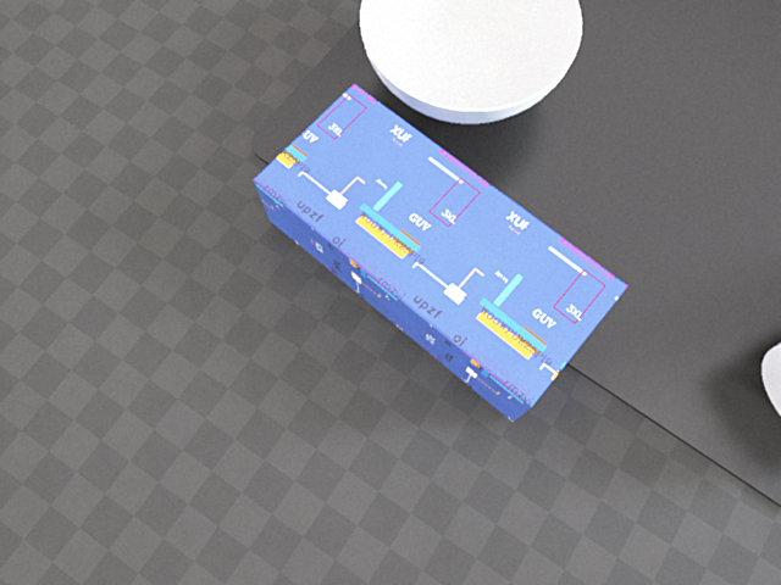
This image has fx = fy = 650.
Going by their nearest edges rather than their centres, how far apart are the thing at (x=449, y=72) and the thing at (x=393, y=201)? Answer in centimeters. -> 1.0
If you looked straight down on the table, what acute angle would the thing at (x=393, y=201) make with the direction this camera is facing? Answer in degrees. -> 49
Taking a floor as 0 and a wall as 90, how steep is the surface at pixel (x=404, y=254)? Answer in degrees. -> 0
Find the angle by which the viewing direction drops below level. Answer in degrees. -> 71
